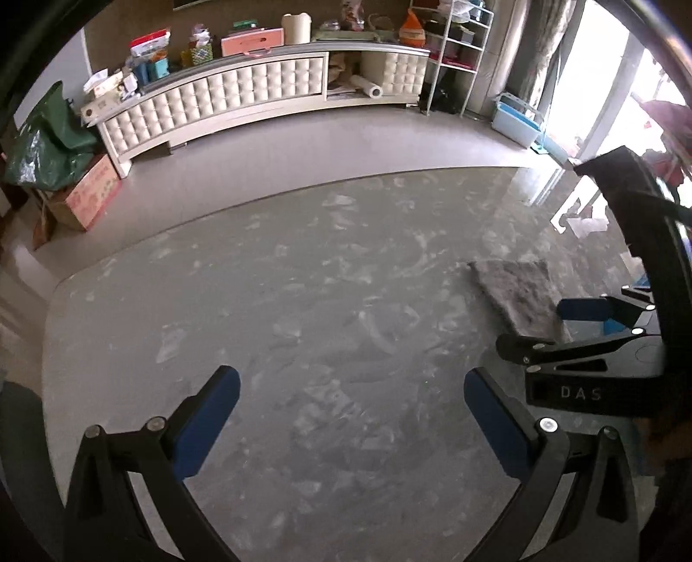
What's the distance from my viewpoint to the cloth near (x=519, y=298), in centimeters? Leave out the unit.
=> 17.1
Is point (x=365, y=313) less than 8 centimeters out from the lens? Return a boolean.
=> false
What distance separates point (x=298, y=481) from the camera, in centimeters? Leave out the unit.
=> 11.3
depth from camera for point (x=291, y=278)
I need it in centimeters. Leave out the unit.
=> 17.4
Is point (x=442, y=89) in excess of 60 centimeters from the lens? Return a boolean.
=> true
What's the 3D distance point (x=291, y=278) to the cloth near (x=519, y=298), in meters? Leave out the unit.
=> 0.169
